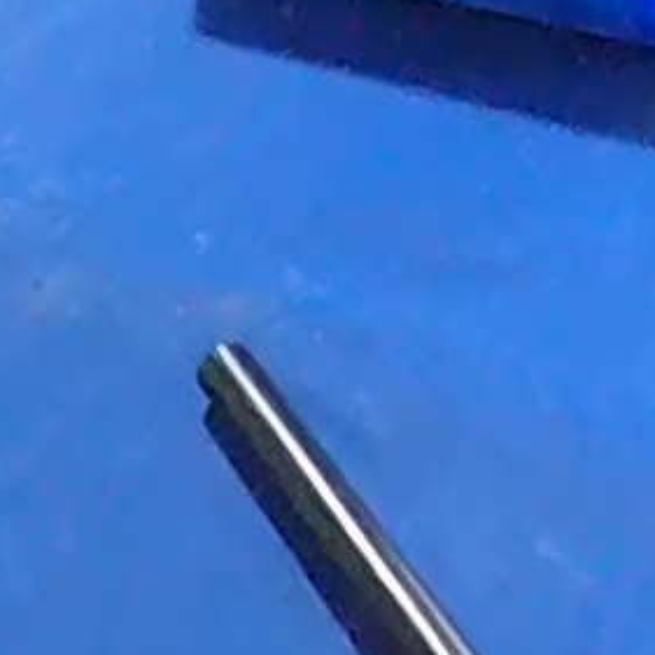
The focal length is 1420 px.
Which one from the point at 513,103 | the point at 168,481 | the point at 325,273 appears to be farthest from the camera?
the point at 513,103

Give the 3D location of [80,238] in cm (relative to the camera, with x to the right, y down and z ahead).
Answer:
(-11.3, -4.1, 66.2)

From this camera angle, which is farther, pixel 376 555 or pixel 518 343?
pixel 518 343

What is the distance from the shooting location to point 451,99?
2.304 feet

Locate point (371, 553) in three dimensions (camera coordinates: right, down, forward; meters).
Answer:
(0.016, 0.077, 0.497)

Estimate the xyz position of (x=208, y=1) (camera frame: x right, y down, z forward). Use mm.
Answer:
(-67, -184, 796)

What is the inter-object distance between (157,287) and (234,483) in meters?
0.116

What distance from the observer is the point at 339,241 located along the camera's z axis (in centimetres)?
63.1

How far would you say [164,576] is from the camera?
1.740 feet

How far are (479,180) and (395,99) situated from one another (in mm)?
84

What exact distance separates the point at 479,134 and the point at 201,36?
18.9 cm

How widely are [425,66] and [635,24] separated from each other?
0.110m

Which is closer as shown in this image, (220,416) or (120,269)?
(220,416)

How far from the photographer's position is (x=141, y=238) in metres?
0.654

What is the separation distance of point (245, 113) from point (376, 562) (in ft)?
0.948

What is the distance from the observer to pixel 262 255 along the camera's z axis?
24.82 inches

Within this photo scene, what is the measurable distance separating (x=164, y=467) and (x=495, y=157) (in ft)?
0.701

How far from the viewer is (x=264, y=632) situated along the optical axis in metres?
0.502

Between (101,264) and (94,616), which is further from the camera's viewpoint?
(101,264)

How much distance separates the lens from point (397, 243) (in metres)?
0.626

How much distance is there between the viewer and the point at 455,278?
61.1cm

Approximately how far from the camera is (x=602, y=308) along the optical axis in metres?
0.584

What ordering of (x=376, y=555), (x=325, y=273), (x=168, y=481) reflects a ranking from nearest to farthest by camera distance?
(x=376, y=555) < (x=168, y=481) < (x=325, y=273)
